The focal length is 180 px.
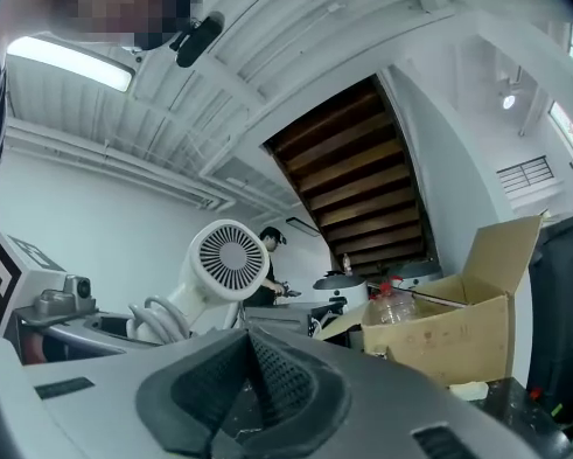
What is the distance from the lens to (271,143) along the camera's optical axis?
1.855 m

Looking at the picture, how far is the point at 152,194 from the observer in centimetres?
191.5

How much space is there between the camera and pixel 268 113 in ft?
4.467

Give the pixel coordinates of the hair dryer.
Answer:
[224, 256]

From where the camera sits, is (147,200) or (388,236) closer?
(147,200)

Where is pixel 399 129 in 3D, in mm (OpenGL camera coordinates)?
(1042, 894, -1398)

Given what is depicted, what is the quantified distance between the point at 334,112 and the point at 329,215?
1218mm

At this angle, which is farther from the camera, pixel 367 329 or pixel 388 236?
pixel 388 236

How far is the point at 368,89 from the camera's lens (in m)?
1.304

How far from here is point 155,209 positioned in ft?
6.295

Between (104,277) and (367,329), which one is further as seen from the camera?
(104,277)

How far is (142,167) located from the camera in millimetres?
1467

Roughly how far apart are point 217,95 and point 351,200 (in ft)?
5.927

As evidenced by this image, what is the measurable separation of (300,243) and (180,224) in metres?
2.953

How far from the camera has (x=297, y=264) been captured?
13.533ft

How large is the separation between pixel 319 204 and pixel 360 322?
1664 mm

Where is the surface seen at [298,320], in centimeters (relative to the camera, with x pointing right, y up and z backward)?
(7.6, -50.0, -91.4)

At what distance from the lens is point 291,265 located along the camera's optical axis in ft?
12.899
